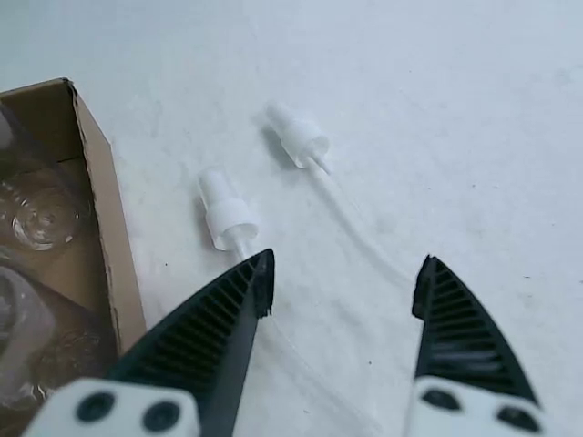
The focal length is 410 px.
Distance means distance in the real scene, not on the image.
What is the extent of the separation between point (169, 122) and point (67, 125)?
71 millimetres

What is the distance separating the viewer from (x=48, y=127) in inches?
8.34

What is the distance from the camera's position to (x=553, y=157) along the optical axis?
10.40 inches

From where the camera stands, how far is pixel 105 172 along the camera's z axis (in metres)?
0.218

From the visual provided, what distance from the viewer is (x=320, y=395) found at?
0.188 meters

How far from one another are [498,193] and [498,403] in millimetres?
198

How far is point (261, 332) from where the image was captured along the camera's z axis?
0.663ft

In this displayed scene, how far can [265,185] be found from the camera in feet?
0.817

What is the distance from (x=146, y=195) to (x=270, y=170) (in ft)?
0.246

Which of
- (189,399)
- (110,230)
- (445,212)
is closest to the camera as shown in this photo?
(189,399)

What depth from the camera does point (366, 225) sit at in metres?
0.235

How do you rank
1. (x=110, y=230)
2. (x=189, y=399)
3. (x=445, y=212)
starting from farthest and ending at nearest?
(x=445, y=212), (x=110, y=230), (x=189, y=399)

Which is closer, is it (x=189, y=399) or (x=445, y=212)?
(x=189, y=399)

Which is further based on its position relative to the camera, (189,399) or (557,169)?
(557,169)

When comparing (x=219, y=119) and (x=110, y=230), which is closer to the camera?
(x=110, y=230)

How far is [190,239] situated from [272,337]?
7.1cm

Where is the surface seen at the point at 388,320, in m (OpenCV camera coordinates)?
(0.045, 0.051, 0.206)

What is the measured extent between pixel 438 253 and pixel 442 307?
4.89 inches

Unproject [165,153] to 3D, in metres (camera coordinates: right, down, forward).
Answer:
(-0.084, -0.041, 0.261)

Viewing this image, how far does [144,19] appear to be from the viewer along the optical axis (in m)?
0.336

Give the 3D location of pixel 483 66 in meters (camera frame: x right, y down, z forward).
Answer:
(0.139, -0.114, 0.310)

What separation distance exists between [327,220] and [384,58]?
0.502ft

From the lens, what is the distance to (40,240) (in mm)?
226
